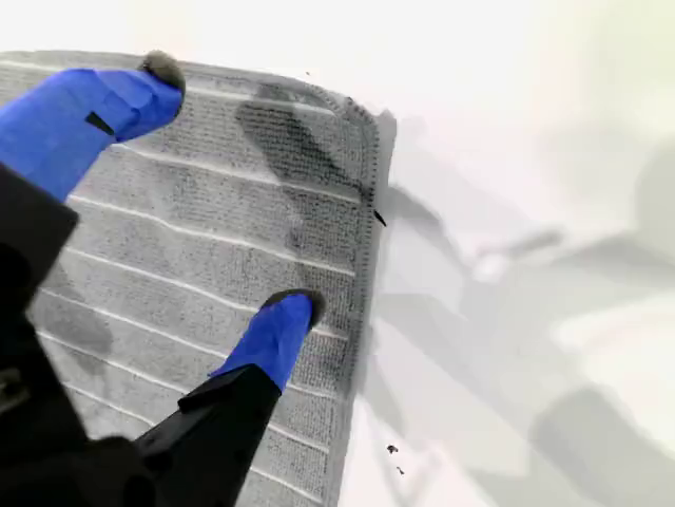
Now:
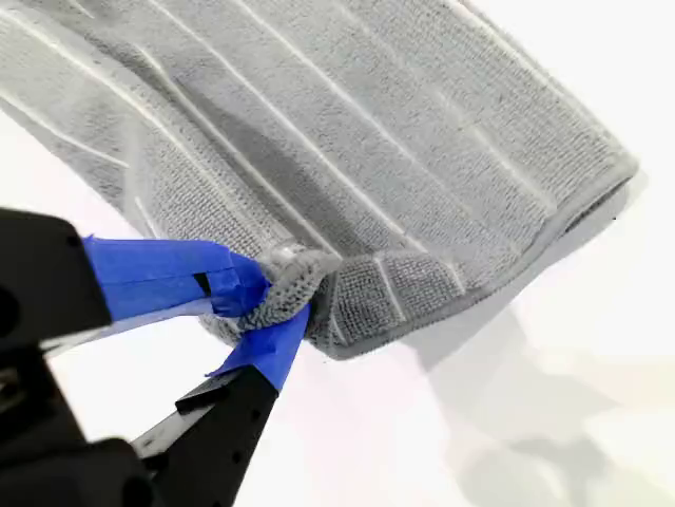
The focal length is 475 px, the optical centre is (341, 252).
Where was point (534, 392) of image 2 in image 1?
out of view
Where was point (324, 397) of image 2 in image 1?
out of view
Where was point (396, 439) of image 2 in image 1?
out of view
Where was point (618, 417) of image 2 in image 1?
out of view
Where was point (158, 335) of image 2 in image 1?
out of view
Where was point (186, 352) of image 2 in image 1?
out of view
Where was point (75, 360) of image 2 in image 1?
out of view
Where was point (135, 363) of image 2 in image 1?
out of view
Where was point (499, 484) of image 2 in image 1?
out of view
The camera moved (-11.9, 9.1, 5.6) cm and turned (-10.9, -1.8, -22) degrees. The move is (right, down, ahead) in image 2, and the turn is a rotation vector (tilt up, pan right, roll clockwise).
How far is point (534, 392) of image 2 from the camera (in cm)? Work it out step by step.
Same point in image 1: out of view, so can't triangulate
Depth by eye ≈ 19.3 cm
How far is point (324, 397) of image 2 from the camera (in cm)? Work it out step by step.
Same point in image 1: out of view, so can't triangulate
Depth by eye ≈ 25.3 cm
